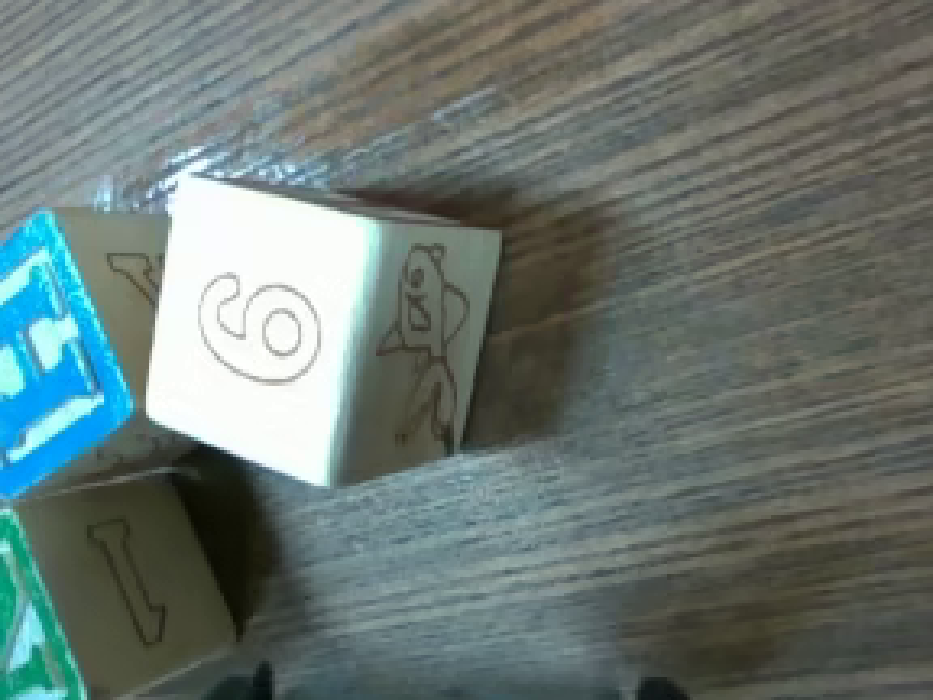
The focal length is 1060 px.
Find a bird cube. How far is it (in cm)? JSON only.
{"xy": [325, 290], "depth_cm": 11.3}
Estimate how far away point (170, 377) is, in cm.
12.5
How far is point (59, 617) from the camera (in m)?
0.14
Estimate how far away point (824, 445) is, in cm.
11.8
